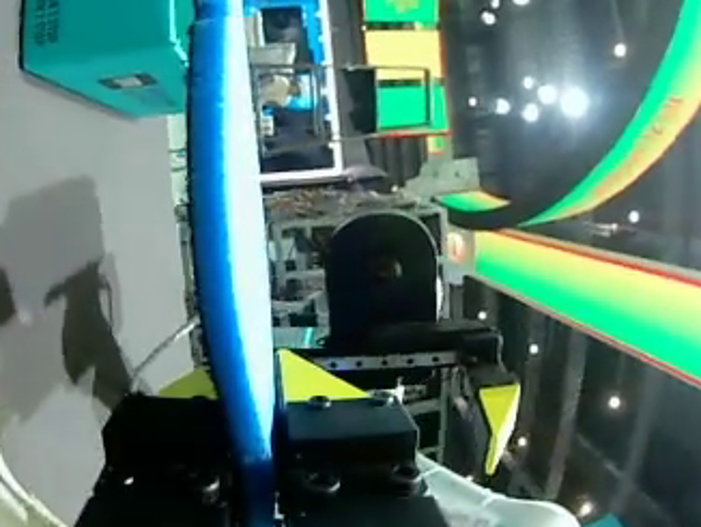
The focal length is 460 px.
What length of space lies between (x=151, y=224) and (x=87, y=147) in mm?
284

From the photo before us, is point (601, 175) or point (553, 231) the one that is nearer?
point (601, 175)

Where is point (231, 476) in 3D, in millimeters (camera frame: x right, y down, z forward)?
(-20, 39, 74)

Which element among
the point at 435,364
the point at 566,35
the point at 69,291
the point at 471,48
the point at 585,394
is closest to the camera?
the point at 435,364

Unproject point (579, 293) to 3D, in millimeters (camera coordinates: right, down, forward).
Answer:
(2614, 428, 4732)

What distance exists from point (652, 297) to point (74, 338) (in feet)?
15.59

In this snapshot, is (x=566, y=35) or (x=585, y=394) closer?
(x=566, y=35)

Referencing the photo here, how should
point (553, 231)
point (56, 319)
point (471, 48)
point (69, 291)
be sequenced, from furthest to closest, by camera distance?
point (471, 48)
point (553, 231)
point (69, 291)
point (56, 319)

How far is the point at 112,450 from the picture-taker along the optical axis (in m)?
0.07

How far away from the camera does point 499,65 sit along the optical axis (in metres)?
5.77

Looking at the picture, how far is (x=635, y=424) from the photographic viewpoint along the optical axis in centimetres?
430.5

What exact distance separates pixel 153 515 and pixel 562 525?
1.823ft

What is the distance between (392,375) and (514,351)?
21.784 feet

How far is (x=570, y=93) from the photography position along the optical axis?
4.71 meters

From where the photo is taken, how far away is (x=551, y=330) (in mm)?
5581

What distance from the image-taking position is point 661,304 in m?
3.71

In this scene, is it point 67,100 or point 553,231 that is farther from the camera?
point 553,231

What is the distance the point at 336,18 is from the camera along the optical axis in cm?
608.9

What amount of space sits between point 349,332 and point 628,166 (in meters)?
5.03

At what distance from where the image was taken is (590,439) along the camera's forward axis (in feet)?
16.23

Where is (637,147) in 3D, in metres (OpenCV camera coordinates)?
(3.072, -1.048, 3.995)

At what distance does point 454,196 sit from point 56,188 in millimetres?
6979

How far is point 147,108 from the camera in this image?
55.4cm
